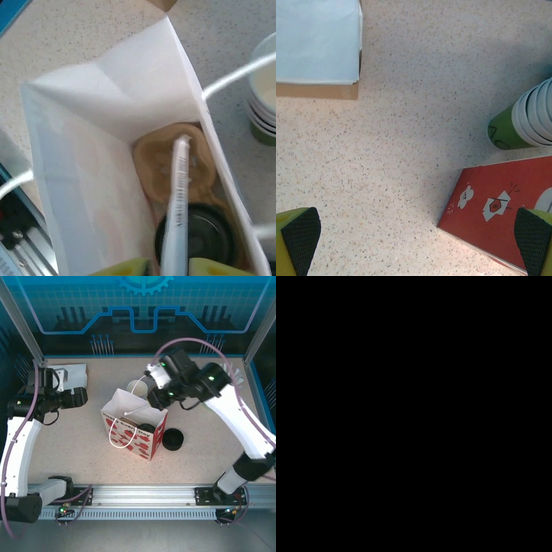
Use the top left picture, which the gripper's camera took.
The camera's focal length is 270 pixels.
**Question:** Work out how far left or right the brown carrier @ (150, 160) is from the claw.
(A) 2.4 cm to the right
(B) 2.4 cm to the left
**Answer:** (B) 2.4 cm to the left

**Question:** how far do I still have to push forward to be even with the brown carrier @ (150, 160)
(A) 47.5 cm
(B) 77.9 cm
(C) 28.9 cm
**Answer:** (C) 28.9 cm

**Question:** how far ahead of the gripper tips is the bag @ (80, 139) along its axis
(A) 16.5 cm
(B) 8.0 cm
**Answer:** (A) 16.5 cm

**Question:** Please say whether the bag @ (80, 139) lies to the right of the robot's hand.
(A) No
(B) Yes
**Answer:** (A) No

